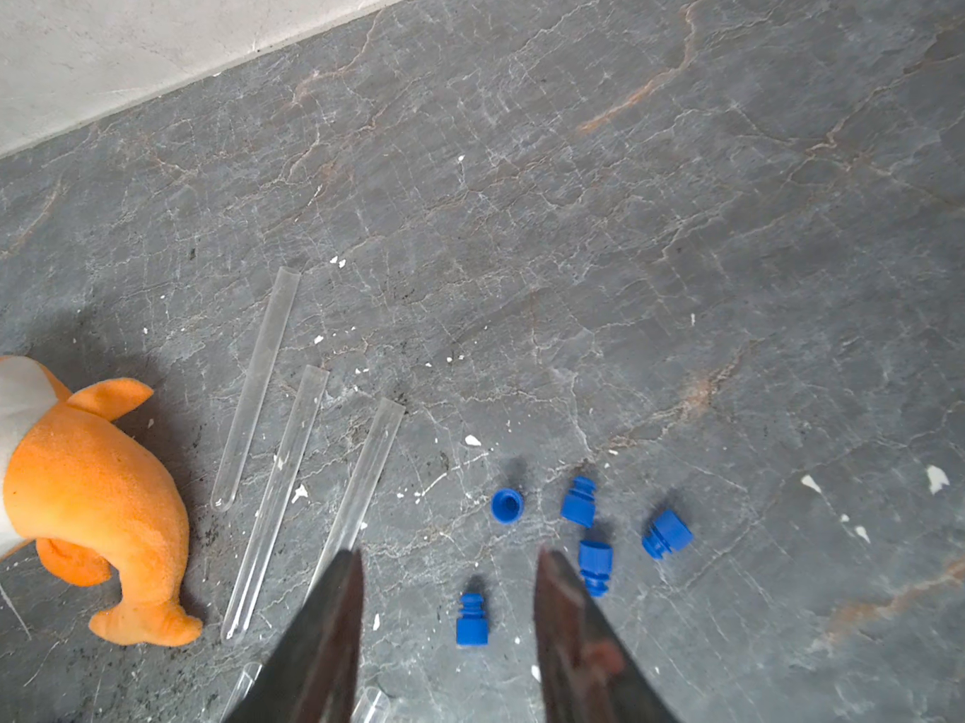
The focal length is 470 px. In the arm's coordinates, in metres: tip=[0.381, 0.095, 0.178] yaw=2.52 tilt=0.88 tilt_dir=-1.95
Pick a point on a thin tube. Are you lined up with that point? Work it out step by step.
Thin tube: at (287, 279)
Where the gripper would land, going straight down: (545, 531)
Error right in the picture ≈ -0.170 m
Error up in the picture ≈ 0.146 m
Picture right, in the arm's axes = (cos(yaw), sin(yaw)) = (cos(2.52), sin(2.52)) = (-0.813, 0.582)
Picture up, in the arm's axes = (-sin(yaw), cos(yaw)) = (-0.582, -0.813)
Move = error right × picture right + error up × picture up = -0.170 × (-0.813, 0.582) + 0.146 × (-0.582, -0.813) = (0.053, -0.218) m
New position = tip + move = (0.381, 0.095) + (0.053, -0.218) = (0.434, -0.123) m
Length of the move = √(0.053² + (-0.218)²) = 0.224 m
Lined up (within 0.02 m)? 0.224 ≥ 0.02, so no
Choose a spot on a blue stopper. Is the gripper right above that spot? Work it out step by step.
Blue stopper: at (669, 536)
Where the gripper would land, going straight down: (545, 531)
Error right in the picture ≈ 0.057 m
Error up in the picture ≈ 0.000 m
Picture right, in the arm's axes = (cos(yaw), sin(yaw)) = (cos(2.52), sin(2.52)) = (-0.813, 0.582)
Picture up, in the arm's axes = (-sin(yaw), cos(yaw)) = (-0.582, -0.813)
Move = error right × picture right + error up × picture up = 0.057 × (-0.813, 0.582) + 0.000 × (-0.582, -0.813) = (-0.046, 0.033) m
New position = tip + move = (0.381, 0.095) + (-0.046, 0.033) = (0.335, 0.128) m
Length of the move = √((-0.046)² + 0.033²) = 0.057 m
Lined up (within 0.02 m)? 0.057 ≥ 0.02, so no
